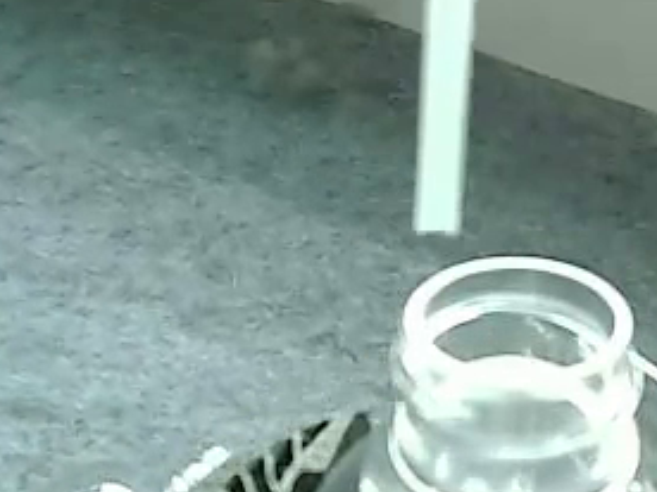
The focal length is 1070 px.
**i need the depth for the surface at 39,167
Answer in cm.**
around 39.3 centimetres

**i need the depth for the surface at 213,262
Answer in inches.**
around 14.0 inches

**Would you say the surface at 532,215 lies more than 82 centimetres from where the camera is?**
no

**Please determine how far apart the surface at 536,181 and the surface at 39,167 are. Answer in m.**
around 0.180 metres

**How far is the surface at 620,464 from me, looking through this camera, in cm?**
around 11.0 centimetres

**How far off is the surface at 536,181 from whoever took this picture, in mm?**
around 412 millimetres

